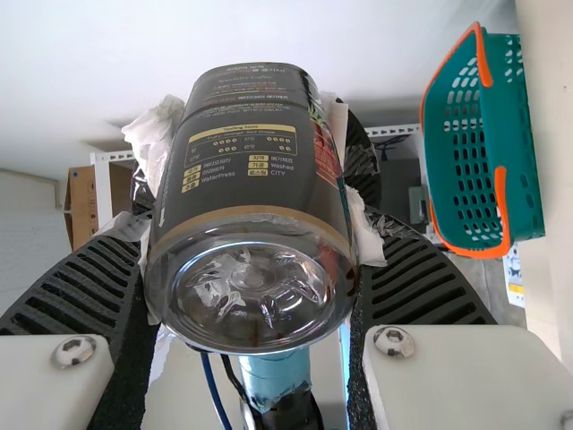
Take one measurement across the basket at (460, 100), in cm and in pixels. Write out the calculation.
Physical span ≈ 38.7 cm
Opposite edges: (462, 36), (491, 257)
Span in the image = √((491 - 462)² + (257 - 36)²) = 223 px
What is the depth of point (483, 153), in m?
0.76
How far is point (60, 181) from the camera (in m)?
1.96
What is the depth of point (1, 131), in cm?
121.6
